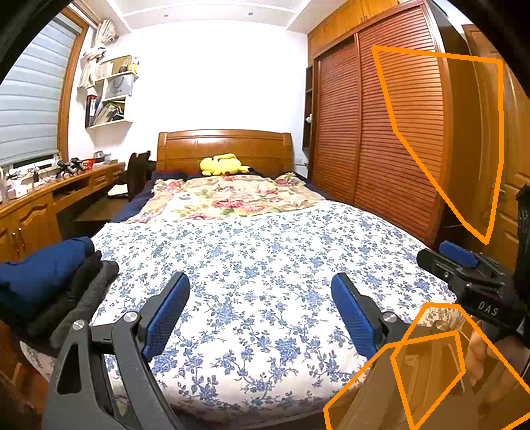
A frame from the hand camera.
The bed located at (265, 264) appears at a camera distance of 0.63 m.
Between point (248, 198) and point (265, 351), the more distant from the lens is point (248, 198).
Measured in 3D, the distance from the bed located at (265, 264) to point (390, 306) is 0.39 m.
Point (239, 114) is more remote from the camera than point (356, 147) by 0.75 m.
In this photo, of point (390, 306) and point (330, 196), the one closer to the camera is point (390, 306).
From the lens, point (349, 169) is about 1.30 m away.
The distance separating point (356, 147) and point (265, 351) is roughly 1.28 m.
